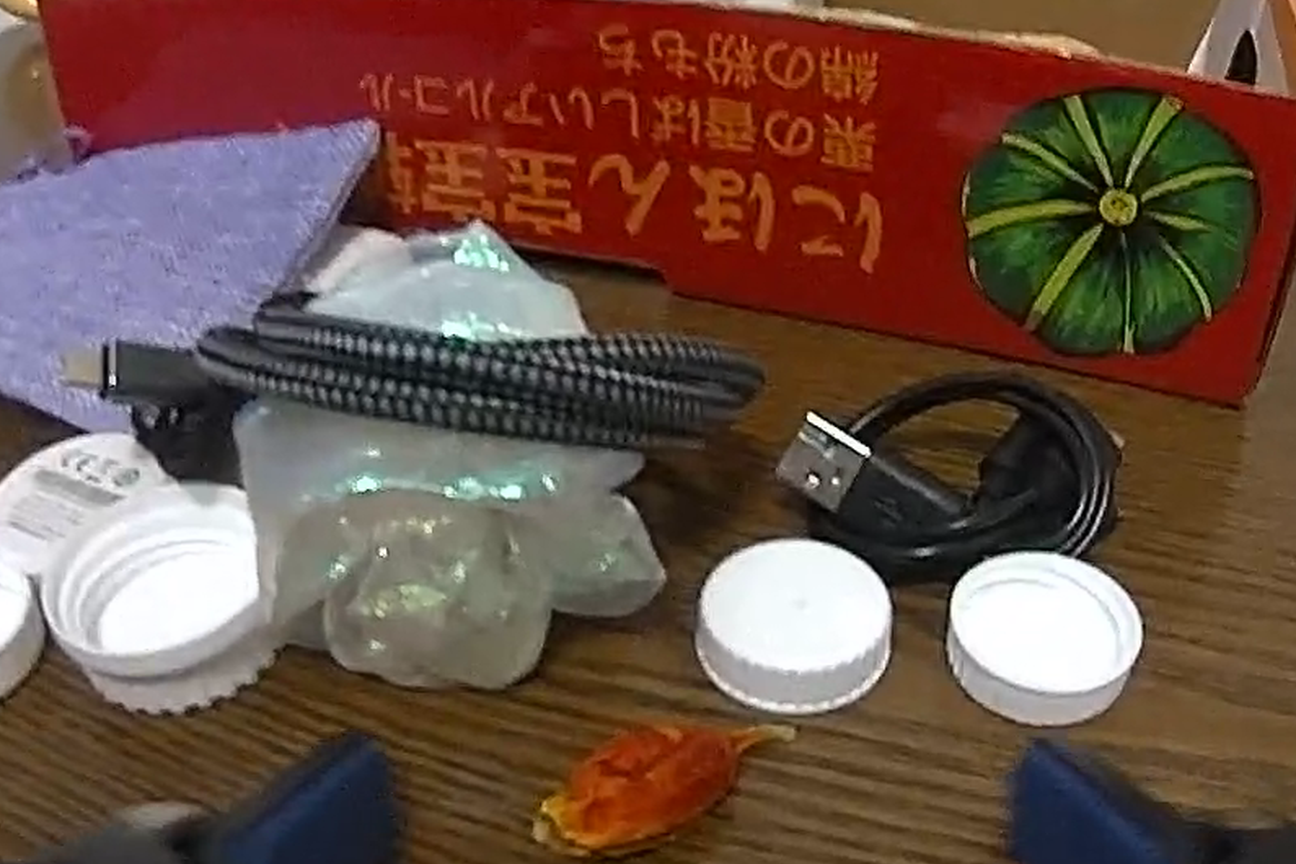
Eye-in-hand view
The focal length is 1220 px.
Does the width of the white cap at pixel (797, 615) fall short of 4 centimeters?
Yes.

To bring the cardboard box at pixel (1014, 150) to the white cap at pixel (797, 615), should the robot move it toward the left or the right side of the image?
left

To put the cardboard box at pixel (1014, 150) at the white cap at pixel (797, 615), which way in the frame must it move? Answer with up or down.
down

